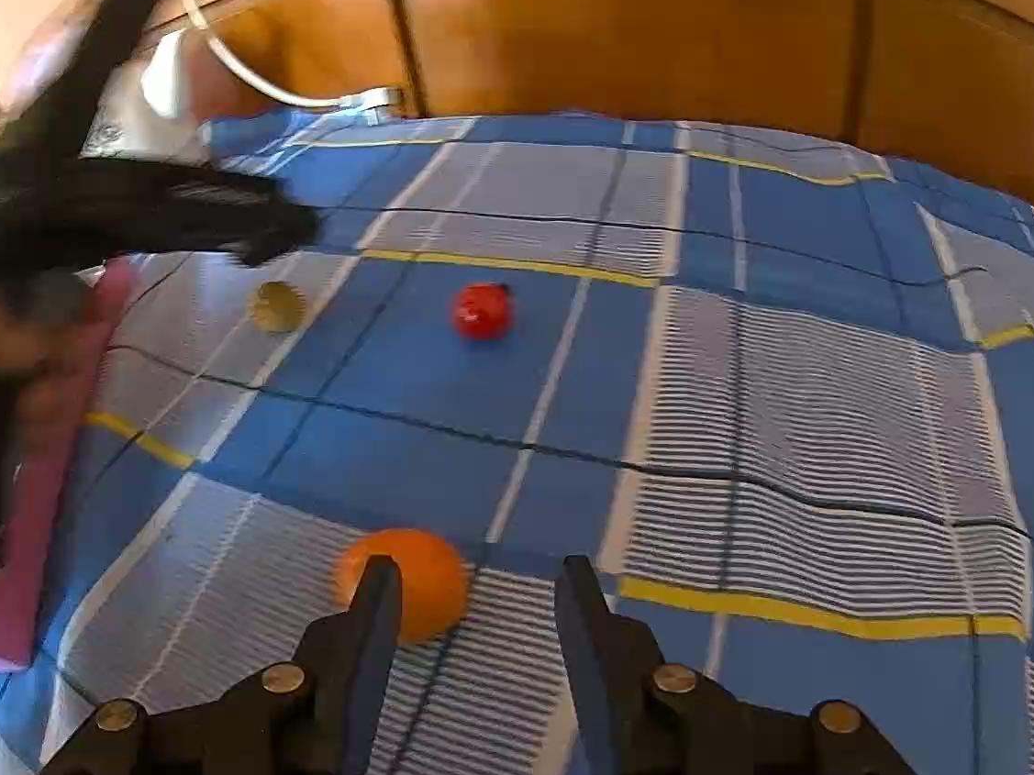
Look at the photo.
To get the orange at <435, 584> over to the small red cherry tomato at <481, 307>, would it have to move closer to the camera or farther from the camera?
A. closer
B. farther
B
For horizontal centring in the photo, must the blue checked cloth at <858, 423> travel left or right?
A. right
B. left
B
Is the 60 millimetres finger gap too small to fit the small red cherry tomato at <481, 307>?
A. No
B. Yes
A
If the robot picked up the orange at <435, 584>, would it need to carry it left or right to reach the blue checked cloth at <858, 423>?
A. right
B. left
A
